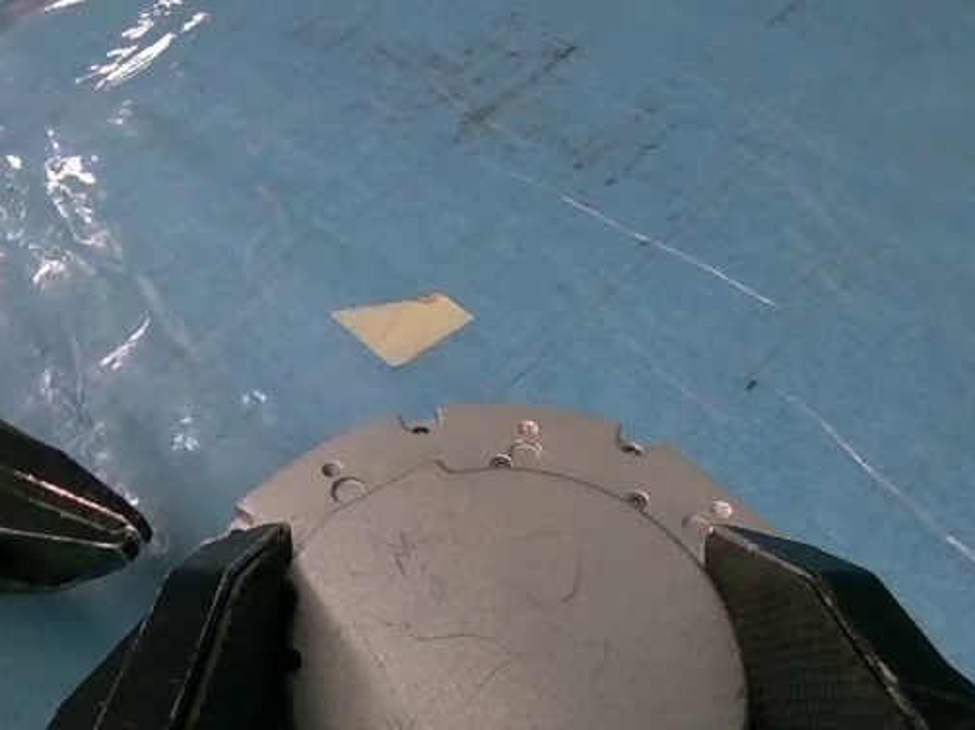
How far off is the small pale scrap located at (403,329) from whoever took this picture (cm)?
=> 19.3cm
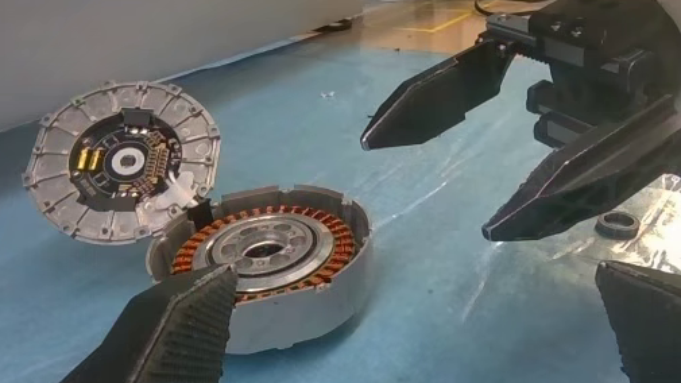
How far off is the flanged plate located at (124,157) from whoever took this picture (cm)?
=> 25.6cm
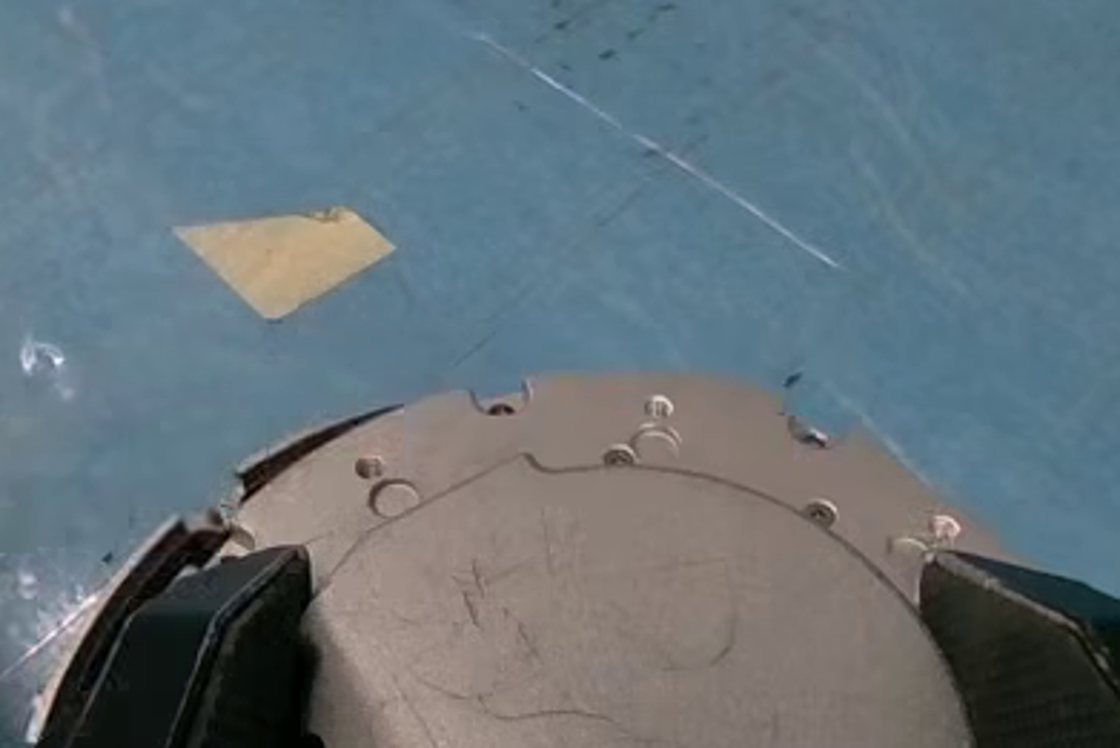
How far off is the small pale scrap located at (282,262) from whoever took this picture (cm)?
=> 18.3cm
